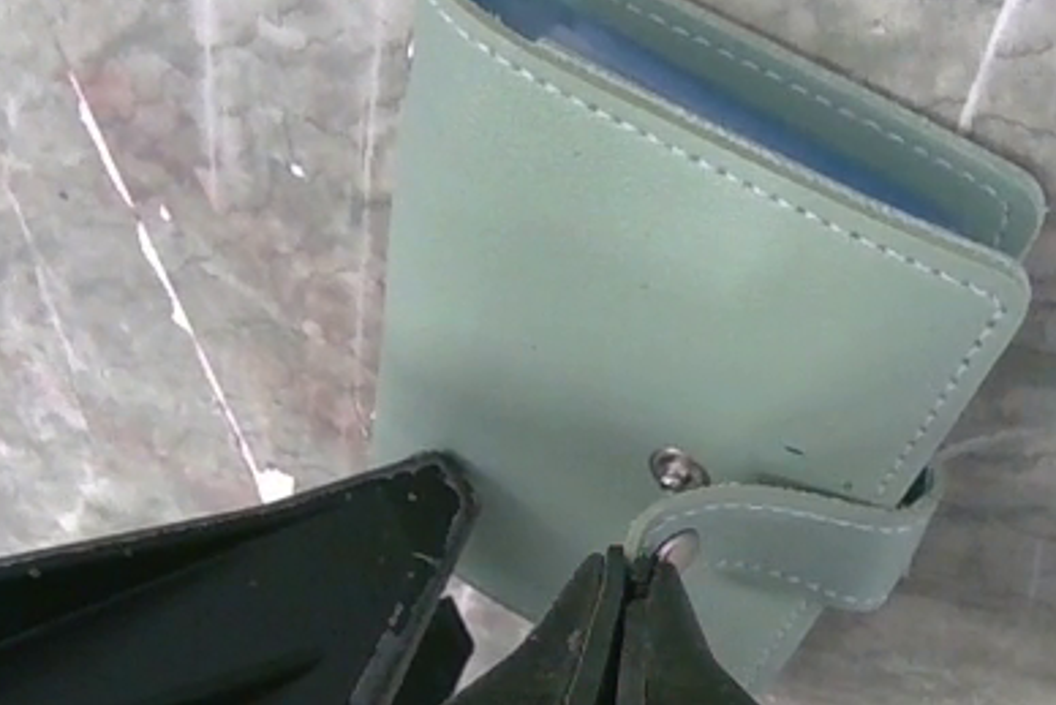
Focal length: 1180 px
(1) How wide should I open the fingers to get around the wallet? (in metres) No need to be exact.
Solution: 0.07 m.
